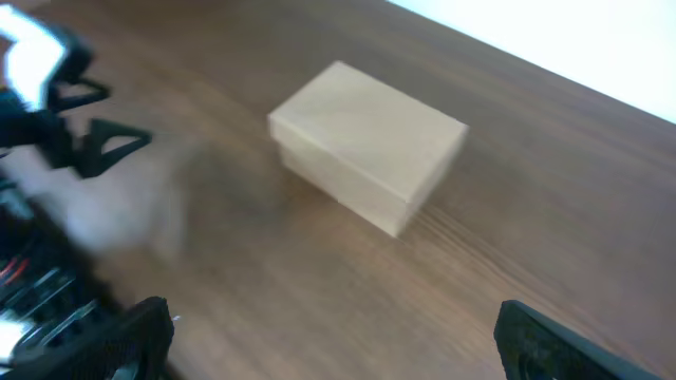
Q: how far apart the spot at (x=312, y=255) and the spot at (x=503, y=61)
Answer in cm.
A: 51.2 centimetres
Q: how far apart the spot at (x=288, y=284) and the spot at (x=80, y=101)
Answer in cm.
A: 34.3 centimetres
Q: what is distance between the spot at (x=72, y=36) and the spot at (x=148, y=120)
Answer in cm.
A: 23.7 centimetres
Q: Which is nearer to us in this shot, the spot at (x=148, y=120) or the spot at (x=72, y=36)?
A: The spot at (x=72, y=36)
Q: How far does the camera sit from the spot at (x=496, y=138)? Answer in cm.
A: 53.0 centimetres
